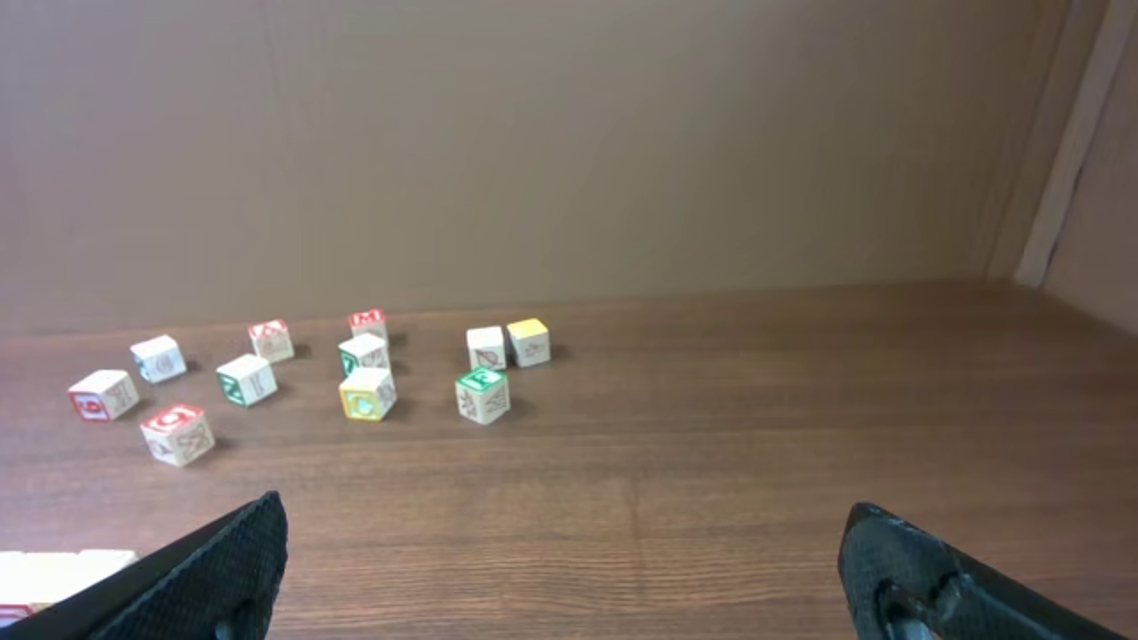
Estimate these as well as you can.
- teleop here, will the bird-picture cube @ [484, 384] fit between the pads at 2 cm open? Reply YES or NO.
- NO
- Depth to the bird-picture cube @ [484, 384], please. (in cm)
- 43.5 cm
